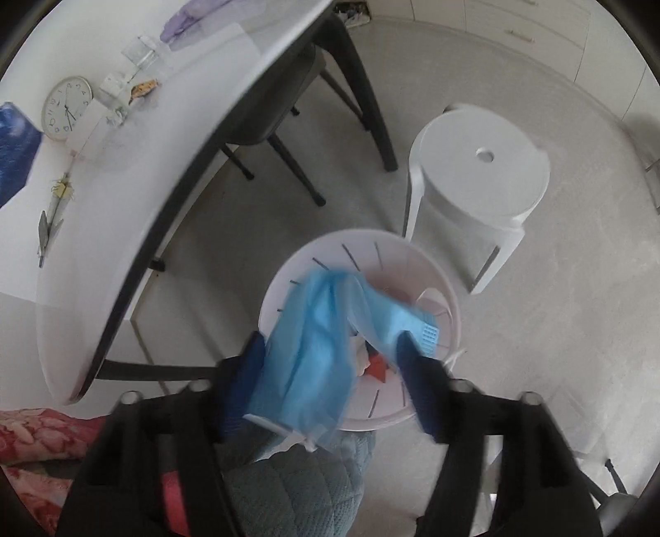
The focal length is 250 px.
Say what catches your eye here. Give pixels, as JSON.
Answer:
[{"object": "blue face mask", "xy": [322, 343]}, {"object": "clock", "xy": [66, 108]}]

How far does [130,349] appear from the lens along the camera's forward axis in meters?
1.00

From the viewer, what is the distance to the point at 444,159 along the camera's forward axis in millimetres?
398

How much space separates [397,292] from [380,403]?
0.20 m

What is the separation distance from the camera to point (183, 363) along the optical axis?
100.8cm

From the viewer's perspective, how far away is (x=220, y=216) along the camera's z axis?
3.608 ft

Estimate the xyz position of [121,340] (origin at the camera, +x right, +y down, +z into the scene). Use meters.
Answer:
(-1.117, 0.369, 0.989)

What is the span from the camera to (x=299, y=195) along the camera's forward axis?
98.7 cm

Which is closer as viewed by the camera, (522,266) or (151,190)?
(151,190)

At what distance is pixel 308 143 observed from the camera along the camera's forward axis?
104.3cm

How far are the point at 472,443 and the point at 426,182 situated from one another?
1.451ft

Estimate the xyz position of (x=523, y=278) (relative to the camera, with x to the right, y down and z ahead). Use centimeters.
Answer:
(64.2, 2.1, 66.2)

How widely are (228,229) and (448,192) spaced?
944 mm

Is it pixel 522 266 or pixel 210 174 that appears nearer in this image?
pixel 522 266

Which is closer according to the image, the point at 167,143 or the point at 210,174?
the point at 167,143

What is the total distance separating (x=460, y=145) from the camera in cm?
39.4

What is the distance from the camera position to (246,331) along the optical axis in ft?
3.05

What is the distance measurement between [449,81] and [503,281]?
1.01 m
